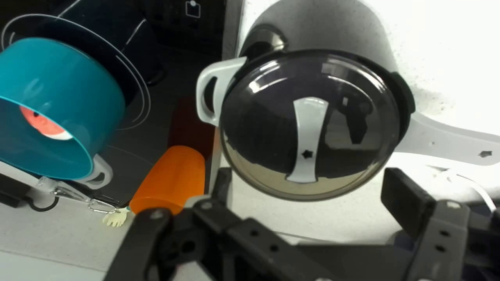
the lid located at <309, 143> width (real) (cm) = 10.6
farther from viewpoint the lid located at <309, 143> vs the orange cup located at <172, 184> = orange cup
